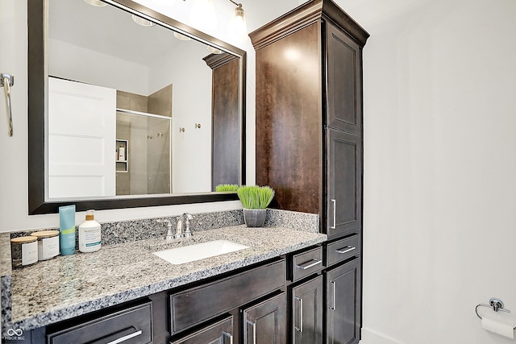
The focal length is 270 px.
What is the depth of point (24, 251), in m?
0.960
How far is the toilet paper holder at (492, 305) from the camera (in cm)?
145.2
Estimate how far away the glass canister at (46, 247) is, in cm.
102.4
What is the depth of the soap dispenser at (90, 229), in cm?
113.1
